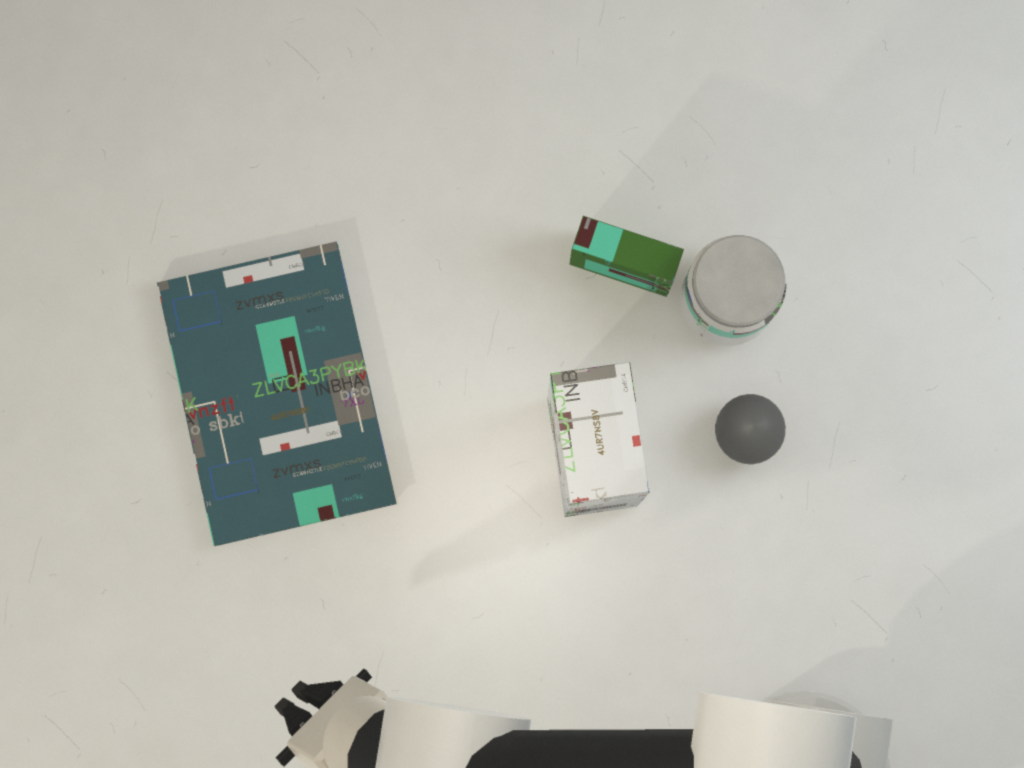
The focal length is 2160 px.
Range to the jar at 733,290 (metres)?
I'd estimate 1.69 metres.
Range to the box at 625,256 (metres)?
I'd estimate 1.72 metres.
Range to the ball at 750,429 (metres)?
I'd estimate 1.72 metres.
Range to pixel 47,487 (metres)?
I'd estimate 1.77 metres.
Range to pixel 225,429 (metres)?
I'd estimate 1.76 metres.
Range to pixel 250,304 (metres)?
I'd estimate 1.77 metres.
